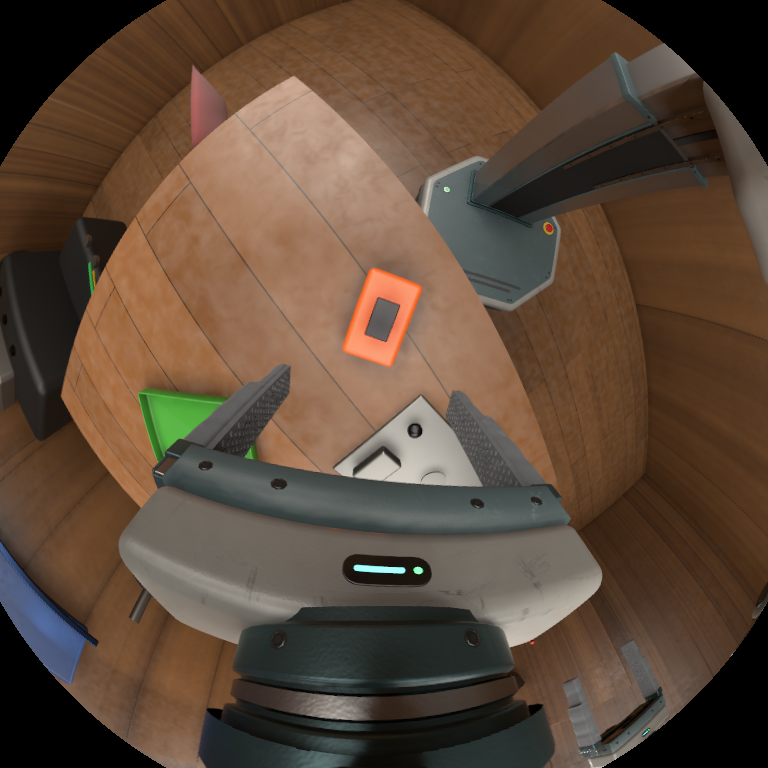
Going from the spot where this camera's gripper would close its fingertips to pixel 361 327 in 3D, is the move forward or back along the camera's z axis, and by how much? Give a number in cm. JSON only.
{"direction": "forward", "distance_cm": 16.0}

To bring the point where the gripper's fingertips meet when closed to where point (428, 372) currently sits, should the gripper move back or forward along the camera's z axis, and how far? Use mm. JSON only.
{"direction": "forward", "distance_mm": 223}

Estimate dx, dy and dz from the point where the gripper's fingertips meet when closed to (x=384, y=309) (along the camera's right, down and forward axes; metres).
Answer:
(0.011, -0.105, 0.137)

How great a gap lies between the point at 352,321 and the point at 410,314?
8.3 centimetres

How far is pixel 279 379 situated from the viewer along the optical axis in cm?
17.2

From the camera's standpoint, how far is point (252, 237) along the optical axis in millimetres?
341

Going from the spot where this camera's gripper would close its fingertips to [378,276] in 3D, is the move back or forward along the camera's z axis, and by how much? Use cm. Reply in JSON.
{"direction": "forward", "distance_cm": 13.7}

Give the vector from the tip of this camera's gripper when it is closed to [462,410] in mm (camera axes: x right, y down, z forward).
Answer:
(66, 13, -25)

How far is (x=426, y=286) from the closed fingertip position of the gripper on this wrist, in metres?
0.246

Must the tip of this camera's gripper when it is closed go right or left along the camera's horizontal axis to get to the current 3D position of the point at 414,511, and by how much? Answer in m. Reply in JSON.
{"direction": "right", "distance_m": 0.019}

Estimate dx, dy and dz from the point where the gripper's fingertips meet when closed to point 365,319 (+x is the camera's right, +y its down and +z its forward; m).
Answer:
(-0.015, -0.096, 0.157)

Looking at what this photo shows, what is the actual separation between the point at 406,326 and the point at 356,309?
7.5cm

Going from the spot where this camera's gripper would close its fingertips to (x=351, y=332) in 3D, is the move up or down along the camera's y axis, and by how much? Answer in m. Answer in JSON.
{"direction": "up", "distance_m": 0.079}

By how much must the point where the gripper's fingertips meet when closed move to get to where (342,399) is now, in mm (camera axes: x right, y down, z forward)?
(-59, 20, 233)

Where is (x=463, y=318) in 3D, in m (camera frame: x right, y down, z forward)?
(0.127, -0.104, 0.403)

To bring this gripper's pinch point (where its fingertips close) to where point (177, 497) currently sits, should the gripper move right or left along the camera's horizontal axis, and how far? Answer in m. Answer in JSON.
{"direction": "left", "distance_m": 0.042}

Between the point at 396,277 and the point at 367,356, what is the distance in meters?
0.120

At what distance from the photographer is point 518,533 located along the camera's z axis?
0.197 ft

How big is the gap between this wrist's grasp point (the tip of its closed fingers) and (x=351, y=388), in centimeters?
23.1

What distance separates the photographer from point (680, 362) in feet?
2.844
